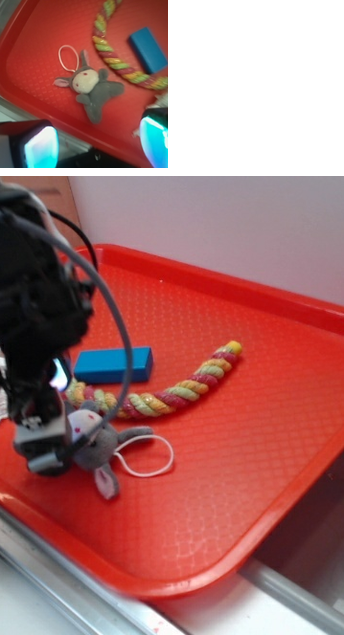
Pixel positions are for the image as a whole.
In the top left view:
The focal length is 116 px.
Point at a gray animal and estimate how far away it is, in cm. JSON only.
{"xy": [93, 87], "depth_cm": 12.8}
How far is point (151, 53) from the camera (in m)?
0.150
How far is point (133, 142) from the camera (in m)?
0.158
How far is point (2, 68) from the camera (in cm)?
15.2
